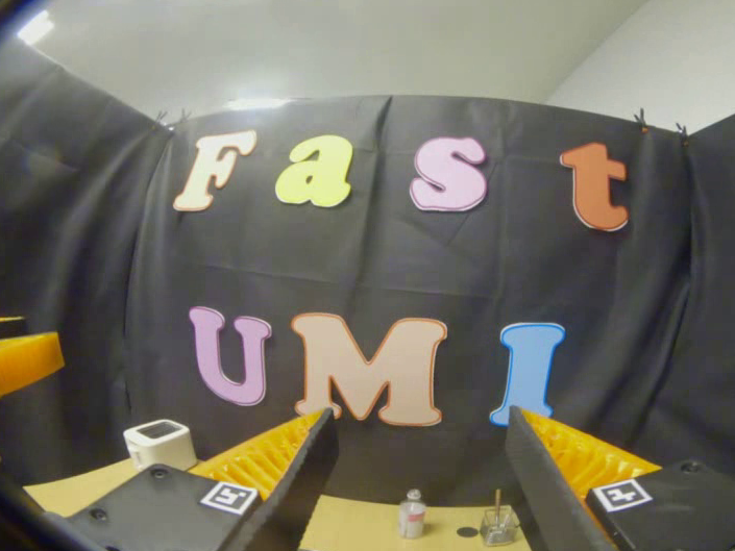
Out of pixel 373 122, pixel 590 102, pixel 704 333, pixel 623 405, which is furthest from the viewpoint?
pixel 590 102

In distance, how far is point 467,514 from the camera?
67.1cm

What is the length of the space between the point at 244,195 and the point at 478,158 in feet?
2.18

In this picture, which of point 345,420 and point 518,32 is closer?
point 345,420

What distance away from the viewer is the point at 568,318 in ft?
2.25

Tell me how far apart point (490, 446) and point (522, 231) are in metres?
0.62

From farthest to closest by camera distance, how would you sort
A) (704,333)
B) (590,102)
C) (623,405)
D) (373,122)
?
(590,102)
(373,122)
(623,405)
(704,333)

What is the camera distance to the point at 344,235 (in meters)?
0.83

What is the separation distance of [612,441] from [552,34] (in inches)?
86.53

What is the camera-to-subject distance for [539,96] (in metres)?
1.82

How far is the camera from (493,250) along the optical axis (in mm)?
748

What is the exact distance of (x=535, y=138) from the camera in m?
0.77

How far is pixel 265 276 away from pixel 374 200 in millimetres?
360

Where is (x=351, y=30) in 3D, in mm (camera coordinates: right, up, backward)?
(-178, 1614, -1458)

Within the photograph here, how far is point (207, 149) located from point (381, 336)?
0.91 m

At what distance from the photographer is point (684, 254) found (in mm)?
598

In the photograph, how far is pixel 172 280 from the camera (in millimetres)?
930

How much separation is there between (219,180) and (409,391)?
0.88m

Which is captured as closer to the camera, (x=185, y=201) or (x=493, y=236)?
(x=493, y=236)

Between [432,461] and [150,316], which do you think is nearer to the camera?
[432,461]

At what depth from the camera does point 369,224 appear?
821 millimetres

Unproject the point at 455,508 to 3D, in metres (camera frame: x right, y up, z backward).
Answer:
(0.209, -0.757, -0.706)

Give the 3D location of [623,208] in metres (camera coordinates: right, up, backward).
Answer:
(0.663, 0.203, -0.671)
